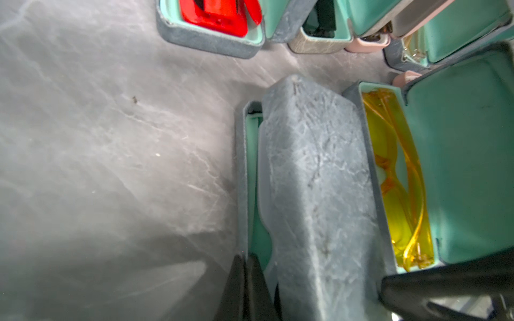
To be aimed dead at the lid at 459,109, I should move in my camera view up.
Along the gripper's pointing direction, the lid at 459,109 lies ahead of the fingertips by 9.3 cm.
The Euclidean distance from the gripper fingertips to the case at 284,14 is 12.4 cm.
The left/right gap between the gripper fingers and the lid at 459,109 measures 17.8 cm to the right.
